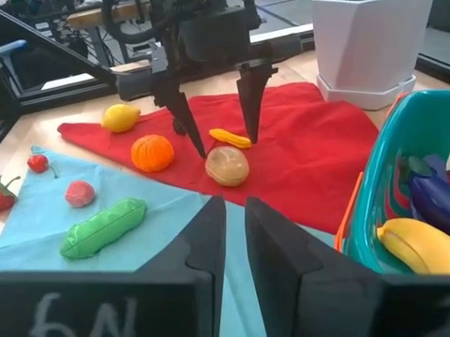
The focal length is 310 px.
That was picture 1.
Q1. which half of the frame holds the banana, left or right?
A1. right

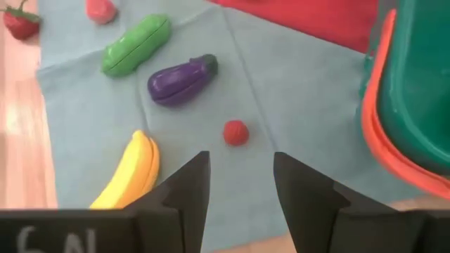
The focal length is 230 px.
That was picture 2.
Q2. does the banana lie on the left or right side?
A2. left

